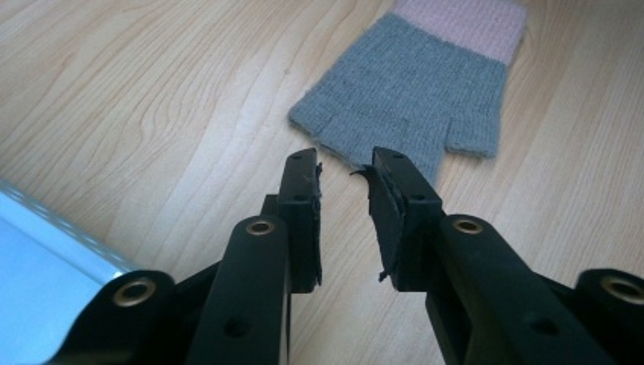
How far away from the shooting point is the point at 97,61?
0.681ft

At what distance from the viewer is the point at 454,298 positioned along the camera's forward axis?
0.073 m

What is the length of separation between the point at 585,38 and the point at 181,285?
0.977 ft

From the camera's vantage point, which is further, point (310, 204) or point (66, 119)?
point (66, 119)

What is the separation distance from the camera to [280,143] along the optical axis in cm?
19.2

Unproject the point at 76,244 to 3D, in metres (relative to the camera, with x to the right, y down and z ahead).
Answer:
(-0.066, 0.016, 0.088)

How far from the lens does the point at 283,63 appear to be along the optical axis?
0.213 m

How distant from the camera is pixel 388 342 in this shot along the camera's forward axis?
158 mm

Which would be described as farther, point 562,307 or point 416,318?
point 416,318

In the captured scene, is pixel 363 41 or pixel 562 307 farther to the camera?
pixel 363 41

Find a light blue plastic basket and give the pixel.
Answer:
(37,251)

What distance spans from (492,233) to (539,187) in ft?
0.484

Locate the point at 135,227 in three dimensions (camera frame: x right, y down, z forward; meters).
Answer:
(-0.097, 0.023, 0.171)

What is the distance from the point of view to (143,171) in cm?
18.3

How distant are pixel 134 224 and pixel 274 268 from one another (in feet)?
0.459

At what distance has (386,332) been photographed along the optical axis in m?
0.160

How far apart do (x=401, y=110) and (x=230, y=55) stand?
0.116 meters

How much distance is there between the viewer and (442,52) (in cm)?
22.0
